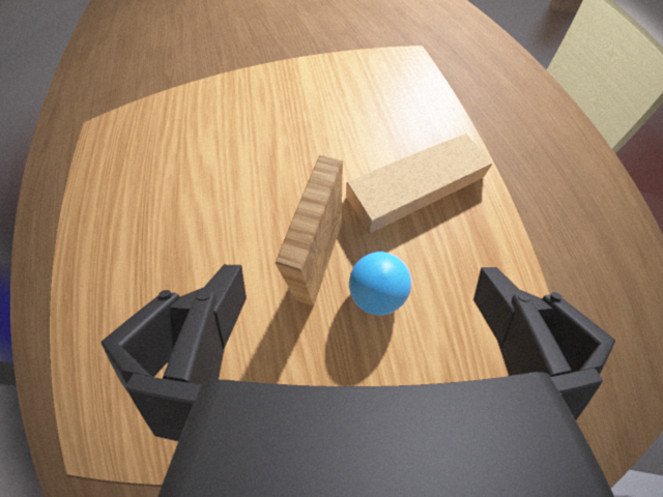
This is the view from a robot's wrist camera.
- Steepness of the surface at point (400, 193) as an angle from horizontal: 0 degrees
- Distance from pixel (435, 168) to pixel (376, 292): 113 millimeters
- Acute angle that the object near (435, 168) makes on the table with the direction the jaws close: 29 degrees
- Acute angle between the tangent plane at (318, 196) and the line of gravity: 90 degrees
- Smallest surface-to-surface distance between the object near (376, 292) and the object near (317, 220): 18 millimeters
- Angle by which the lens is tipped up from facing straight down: 21 degrees
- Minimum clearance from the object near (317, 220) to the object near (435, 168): 15 millimeters
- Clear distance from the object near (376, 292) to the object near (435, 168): 23 millimeters
